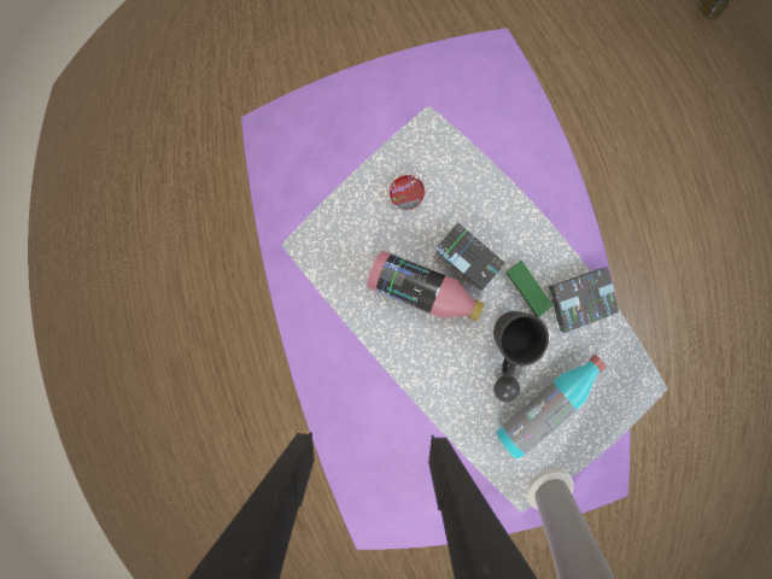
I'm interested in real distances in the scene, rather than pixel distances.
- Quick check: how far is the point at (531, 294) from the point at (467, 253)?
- About 4.8 inches
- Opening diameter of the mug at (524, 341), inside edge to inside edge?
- About 2.6 inches
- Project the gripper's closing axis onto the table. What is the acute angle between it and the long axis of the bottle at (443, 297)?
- About 21 degrees
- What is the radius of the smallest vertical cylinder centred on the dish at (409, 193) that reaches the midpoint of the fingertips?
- About 8.2 inches
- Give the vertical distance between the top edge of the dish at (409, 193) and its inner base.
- About 0.5 inches
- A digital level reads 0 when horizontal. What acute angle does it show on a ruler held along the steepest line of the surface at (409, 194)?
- About 0 degrees
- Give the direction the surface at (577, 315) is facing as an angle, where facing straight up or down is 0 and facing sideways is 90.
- About 0 degrees
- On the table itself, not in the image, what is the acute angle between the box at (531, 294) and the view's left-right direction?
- About 53 degrees
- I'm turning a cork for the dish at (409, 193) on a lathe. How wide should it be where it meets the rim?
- About 2.2 inches
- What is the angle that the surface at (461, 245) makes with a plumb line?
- About 90 degrees
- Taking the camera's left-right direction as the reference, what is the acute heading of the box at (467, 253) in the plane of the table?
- About 41 degrees
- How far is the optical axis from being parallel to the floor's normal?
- About 12 degrees
